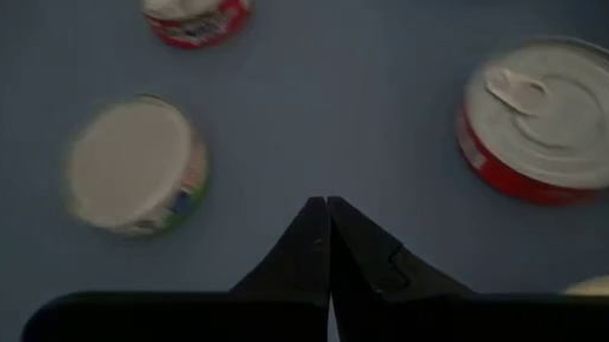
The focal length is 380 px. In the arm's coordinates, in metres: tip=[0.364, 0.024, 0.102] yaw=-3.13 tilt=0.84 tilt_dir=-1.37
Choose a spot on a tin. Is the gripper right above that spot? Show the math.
Tin: at (557, 120)
Spot straight below the gripper: (347, 270)
Offset right in the picture ≈ 0.112 m
Offset up in the picture ≈ 0.067 m
Picture right, in the arm's axes = (cos(yaw), sin(yaw)) = (cos(-3.13), sin(-3.13)) = (-1.000, -0.012)
Picture up, in the arm's axes = (-sin(yaw), cos(yaw)) = (0.012, -1.000)
Move = offset right * picture right + offset up * picture up = 0.112 * (-1.000, -0.012) + 0.067 * (0.012, -1.000) = (-0.111, -0.068) m
New position = tip + move = (0.364, 0.024) + (-0.111, -0.068) = (0.253, -0.044) m
Distance to move = sqrt((-0.111)^2 + (-0.068)^2) = 0.130 m
Lined up (within 0.02 m)? 0.130 >= 0.02, so no
